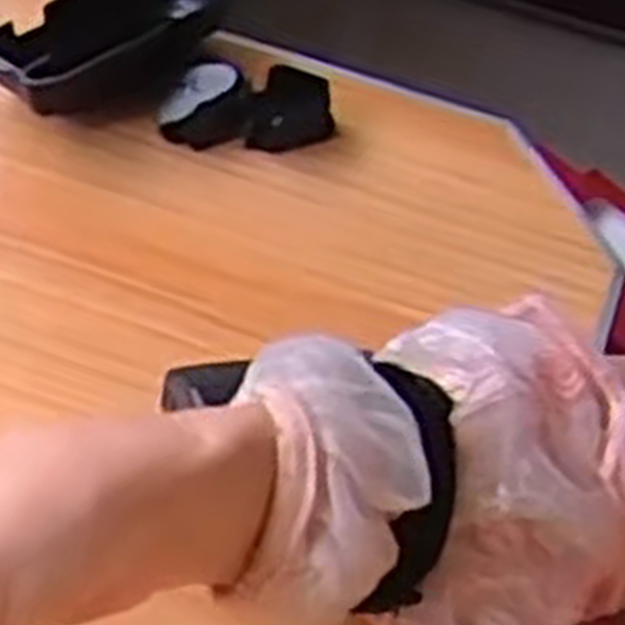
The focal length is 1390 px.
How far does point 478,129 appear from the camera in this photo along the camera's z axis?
0.61 metres

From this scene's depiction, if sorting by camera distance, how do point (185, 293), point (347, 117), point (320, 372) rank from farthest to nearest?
point (347, 117)
point (185, 293)
point (320, 372)

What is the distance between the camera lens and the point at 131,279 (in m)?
0.53

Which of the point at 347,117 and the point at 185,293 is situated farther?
the point at 347,117

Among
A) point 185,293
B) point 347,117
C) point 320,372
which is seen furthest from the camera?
point 347,117

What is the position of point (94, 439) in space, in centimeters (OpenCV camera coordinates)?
(-5.2, 3.0, 33.2)

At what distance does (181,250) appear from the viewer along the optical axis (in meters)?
0.55

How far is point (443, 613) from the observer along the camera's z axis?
1.306 feet

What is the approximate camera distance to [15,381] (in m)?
0.49

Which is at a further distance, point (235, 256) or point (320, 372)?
point (235, 256)

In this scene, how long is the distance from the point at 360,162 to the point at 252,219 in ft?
0.19

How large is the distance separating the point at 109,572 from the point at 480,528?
0.390 ft

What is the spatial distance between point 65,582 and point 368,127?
1.110 ft

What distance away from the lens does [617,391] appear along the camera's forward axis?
41.4 cm

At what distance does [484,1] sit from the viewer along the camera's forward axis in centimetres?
196.9

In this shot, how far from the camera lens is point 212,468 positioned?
0.34m

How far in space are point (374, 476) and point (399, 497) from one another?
0.41 inches

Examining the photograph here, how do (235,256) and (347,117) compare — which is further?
(347,117)

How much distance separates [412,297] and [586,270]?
0.07 meters

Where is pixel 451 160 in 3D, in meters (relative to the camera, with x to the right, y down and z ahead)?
(0.058, -0.064, 0.600)

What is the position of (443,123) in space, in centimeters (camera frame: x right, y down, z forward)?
(5.6, -8.1, 61.5)

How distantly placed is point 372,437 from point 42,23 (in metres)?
0.31

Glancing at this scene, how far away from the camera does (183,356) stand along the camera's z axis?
51.1 centimetres
